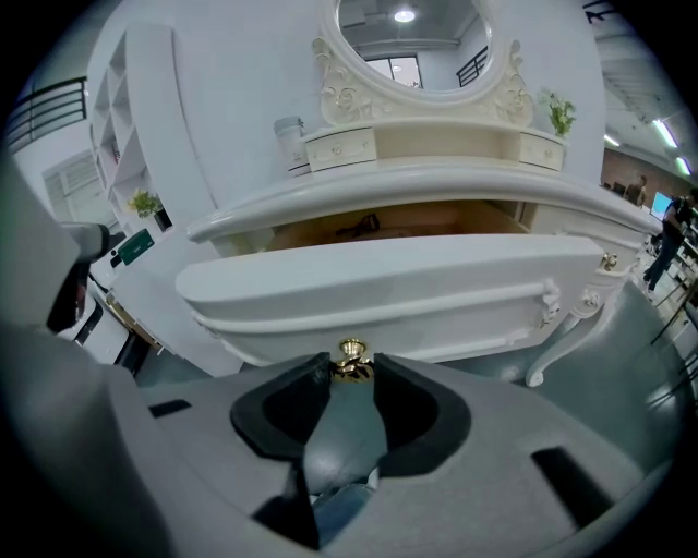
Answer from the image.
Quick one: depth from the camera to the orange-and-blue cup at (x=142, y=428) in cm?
not in frame
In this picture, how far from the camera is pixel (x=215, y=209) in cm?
66.7
